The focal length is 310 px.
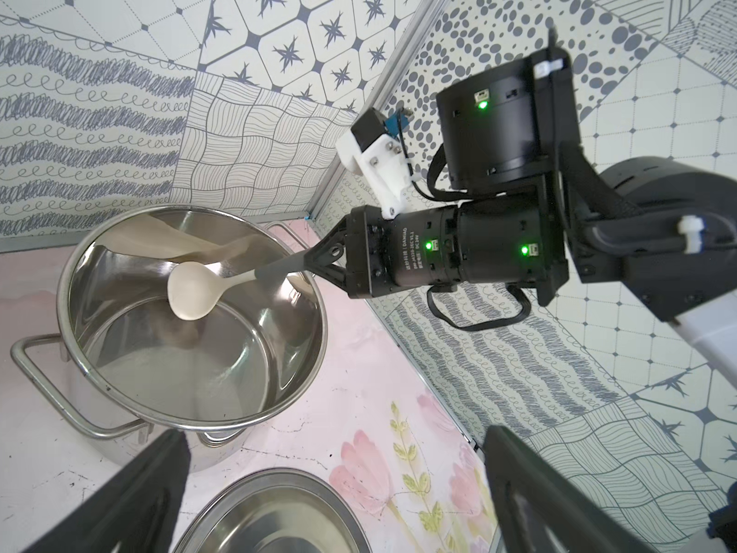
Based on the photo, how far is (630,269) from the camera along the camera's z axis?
0.172 m

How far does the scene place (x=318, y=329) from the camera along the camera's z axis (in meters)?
0.394

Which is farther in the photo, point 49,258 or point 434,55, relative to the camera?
point 434,55

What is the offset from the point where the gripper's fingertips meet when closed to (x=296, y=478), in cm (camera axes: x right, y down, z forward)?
(-8.8, 20.6, 31.9)

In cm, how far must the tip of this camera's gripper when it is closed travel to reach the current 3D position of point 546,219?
17.2

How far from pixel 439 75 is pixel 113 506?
28.73 inches

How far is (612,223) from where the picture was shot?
172mm

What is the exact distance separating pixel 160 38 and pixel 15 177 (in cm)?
24.3

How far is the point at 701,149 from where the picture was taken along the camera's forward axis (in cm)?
45.7

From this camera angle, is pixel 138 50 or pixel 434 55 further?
pixel 434 55

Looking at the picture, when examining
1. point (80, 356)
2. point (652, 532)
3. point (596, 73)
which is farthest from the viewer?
point (652, 532)

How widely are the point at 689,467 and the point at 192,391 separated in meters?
0.749

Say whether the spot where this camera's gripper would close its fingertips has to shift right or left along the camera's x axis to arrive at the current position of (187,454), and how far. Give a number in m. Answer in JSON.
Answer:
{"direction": "left", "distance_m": 0.047}

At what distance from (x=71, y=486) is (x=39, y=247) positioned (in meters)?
0.316

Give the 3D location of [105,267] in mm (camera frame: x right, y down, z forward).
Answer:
(-291, -9, 313)

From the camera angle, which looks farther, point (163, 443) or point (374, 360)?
point (374, 360)

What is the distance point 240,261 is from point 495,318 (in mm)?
503

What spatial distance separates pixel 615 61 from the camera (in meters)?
0.483

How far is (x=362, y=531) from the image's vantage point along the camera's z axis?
0.429m

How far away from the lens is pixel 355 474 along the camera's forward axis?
1.552ft

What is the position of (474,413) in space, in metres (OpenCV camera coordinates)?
(0.231, 0.284, 0.726)

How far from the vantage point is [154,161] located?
17.64 inches

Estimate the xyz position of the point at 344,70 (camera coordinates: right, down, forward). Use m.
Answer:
(-0.048, -0.369, 0.582)

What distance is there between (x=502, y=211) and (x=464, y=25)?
1.818ft

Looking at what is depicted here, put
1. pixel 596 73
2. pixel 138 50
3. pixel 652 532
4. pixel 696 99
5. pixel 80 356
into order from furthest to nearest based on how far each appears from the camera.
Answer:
pixel 652 532 > pixel 596 73 > pixel 696 99 > pixel 138 50 > pixel 80 356

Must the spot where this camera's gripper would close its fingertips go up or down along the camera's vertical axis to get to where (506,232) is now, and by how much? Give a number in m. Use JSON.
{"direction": "up", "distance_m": 0.074}

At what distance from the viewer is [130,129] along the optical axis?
0.391 metres
